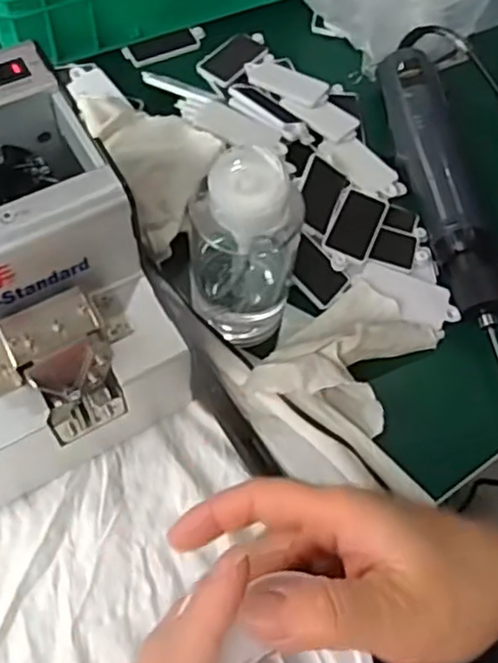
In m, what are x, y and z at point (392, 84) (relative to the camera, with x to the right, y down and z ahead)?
(0.112, -0.192, 0.508)

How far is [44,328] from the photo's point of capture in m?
0.33

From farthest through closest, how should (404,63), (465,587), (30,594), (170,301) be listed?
(404,63), (170,301), (30,594), (465,587)

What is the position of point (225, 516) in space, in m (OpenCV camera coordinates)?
(-0.010, 0.078, 0.301)

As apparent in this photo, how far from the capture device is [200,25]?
55.6 cm

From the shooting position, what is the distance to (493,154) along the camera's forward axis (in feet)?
1.63

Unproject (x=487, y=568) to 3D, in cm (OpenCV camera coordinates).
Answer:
(9.3, 9.1, 27.4)

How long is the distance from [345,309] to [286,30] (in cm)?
28.3

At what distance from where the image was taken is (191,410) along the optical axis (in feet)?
1.37

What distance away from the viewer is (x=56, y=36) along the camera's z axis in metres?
0.51

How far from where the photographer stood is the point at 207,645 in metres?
0.24

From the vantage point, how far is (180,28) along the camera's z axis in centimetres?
55.1

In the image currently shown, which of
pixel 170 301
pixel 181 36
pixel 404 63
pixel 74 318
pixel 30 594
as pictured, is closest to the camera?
pixel 74 318

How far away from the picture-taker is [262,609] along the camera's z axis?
0.25 metres

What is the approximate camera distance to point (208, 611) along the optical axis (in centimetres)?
24.4

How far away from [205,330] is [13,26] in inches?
11.09

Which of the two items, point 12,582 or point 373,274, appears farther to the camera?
point 373,274

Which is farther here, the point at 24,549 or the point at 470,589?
the point at 24,549

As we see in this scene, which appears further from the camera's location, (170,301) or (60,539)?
(170,301)

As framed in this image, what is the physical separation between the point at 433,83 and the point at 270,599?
39.9 centimetres

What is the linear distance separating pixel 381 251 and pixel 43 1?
305mm

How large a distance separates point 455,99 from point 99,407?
355 millimetres

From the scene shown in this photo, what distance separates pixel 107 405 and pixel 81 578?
97 millimetres
